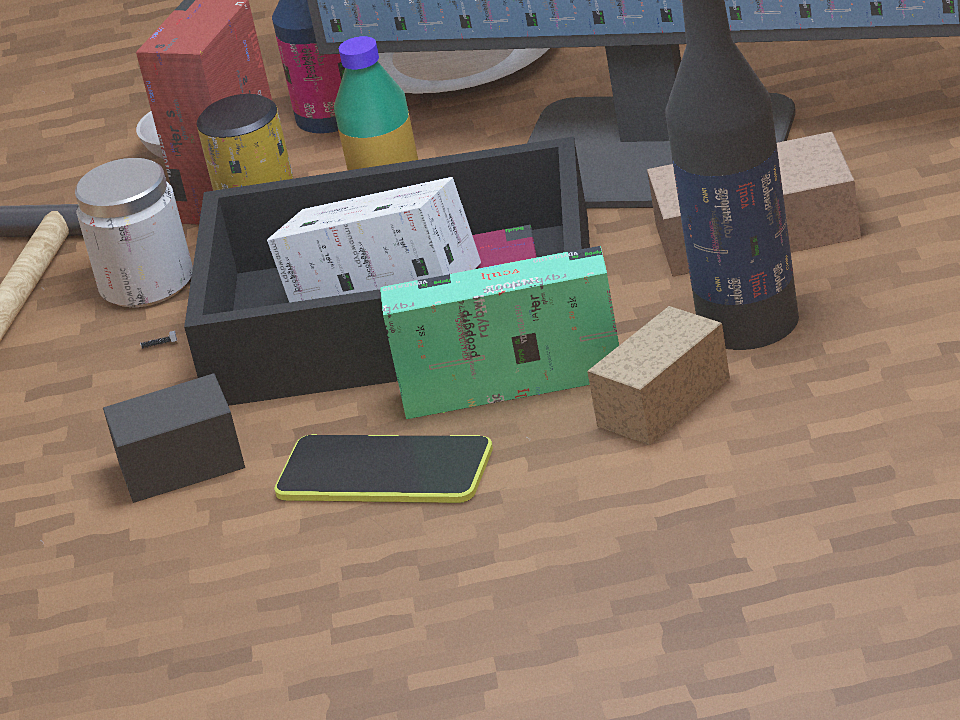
The real-world distance between the box at (374, 242) and the spot at pixel (62, 142) is approximately 0.52 m.
The camera is separated from the box at (374, 242) by 2.21 m.
The scene depth at the spot at pixel (62, 142) is 2.61 m.
The segment joining the bolt at (161, 341) and the jar at (133, 232) has a length of 0.09 m.
